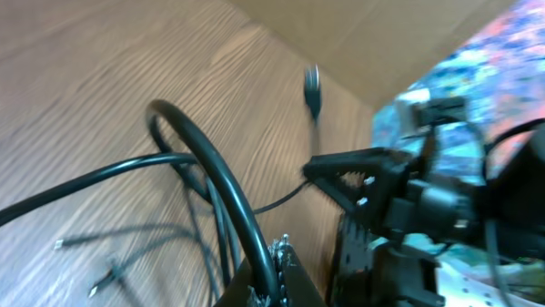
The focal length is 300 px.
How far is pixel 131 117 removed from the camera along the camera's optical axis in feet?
1.49

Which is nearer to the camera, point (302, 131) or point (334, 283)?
point (334, 283)

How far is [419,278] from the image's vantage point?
1.149ft

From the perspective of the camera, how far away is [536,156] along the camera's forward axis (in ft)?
0.64

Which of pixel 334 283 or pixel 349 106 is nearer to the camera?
pixel 334 283

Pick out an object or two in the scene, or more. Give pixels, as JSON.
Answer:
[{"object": "strand", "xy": [213, 181]}]

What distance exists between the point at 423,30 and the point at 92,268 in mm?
768

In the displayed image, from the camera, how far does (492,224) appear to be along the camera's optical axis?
0.776ft

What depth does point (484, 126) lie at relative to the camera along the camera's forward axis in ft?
2.56

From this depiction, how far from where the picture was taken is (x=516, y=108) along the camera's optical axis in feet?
2.36

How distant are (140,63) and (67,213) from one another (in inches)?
11.18

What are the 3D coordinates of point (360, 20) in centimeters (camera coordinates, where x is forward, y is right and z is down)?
(70.0, 21.1, -31.7)

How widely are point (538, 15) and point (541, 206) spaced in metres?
0.62

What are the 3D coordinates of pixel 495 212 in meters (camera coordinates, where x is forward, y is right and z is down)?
(0.236, 0.181, 0.048)

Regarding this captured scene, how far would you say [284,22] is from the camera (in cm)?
75.9

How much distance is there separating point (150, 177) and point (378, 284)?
333 millimetres

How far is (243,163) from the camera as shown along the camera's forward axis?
518 millimetres

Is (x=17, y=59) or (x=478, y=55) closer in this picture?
(x=17, y=59)
